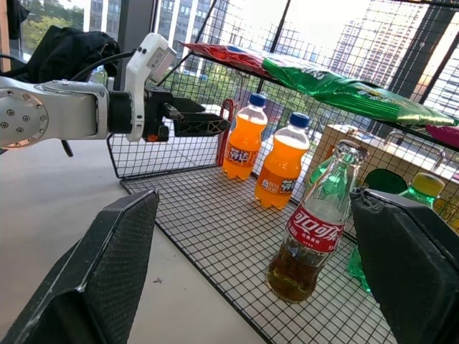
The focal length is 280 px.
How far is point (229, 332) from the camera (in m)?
0.257
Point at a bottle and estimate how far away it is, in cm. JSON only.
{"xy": [281, 170], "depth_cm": 43.7}
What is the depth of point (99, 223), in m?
0.072
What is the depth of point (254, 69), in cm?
28.7
